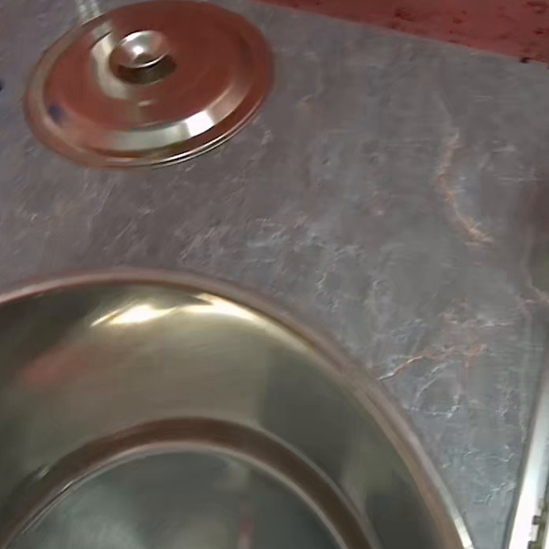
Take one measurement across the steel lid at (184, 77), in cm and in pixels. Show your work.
Real size ≈ 26.0 cm
Opposite edges: (26, 102), (271, 64)
Apparent size = √((271 - 26)² + (102 - 64)²) = 248 px
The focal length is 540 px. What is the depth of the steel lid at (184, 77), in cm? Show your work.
Depth = focal length × real size / apparent size = 540 × 26.0 / 248 = 56.6 cm
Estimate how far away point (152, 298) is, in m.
0.231
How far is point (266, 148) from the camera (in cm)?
50.7
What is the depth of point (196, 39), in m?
0.586
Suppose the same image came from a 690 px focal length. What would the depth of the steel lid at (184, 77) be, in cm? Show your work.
Depth = focal length × real size / apparent size = 690 × 26.0 / 248 = 72.3 cm
